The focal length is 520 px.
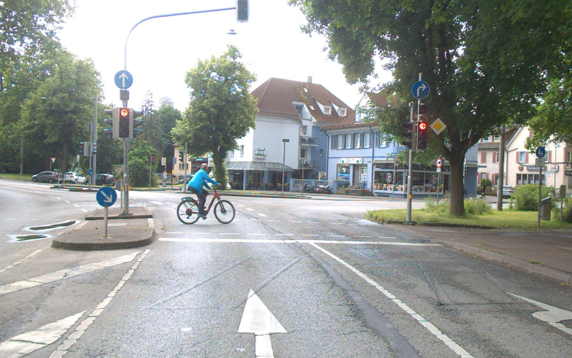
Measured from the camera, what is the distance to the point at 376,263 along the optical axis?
937 centimetres

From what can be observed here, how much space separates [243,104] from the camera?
4081cm

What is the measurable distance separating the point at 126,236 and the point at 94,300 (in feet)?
16.4

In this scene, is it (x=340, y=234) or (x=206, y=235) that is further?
(x=340, y=234)

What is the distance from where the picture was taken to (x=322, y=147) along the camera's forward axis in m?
69.2

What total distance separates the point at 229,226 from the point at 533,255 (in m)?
8.38

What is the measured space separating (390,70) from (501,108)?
542cm

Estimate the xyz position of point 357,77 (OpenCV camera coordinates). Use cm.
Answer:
(292, -396, 2115)

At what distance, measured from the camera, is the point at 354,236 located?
13.7 metres

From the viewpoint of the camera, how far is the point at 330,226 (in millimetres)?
16645

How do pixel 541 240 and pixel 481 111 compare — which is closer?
pixel 541 240

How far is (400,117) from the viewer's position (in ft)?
71.5

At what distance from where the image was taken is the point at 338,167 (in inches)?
2412

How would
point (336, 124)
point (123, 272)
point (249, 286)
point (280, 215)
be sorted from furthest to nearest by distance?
point (336, 124) > point (280, 215) > point (123, 272) > point (249, 286)

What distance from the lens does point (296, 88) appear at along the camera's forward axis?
235 ft

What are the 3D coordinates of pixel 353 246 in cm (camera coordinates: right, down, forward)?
(152, 144, 1159)

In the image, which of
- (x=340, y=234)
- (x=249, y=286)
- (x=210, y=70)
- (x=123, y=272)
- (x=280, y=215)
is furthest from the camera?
(x=210, y=70)

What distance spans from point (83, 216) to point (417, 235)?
452 inches

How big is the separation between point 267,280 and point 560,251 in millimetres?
7253

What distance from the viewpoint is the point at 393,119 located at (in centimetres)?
2301

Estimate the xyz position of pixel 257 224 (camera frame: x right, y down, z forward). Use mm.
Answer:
(-867, 1339, 15982)

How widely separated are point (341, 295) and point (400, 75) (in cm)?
1802

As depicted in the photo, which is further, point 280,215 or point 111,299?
point 280,215
